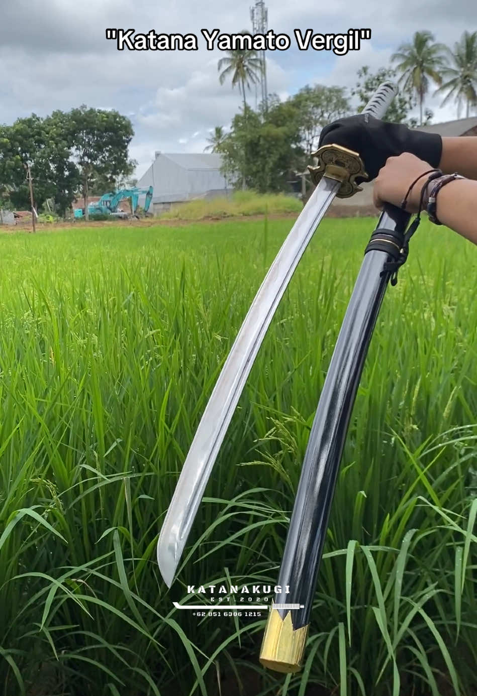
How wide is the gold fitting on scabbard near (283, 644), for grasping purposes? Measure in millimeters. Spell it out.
Fifty millimetres

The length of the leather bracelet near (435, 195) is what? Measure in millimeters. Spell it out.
Sixty millimetres

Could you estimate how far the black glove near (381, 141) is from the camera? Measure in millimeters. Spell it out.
Eight hundred ninety-three millimetres

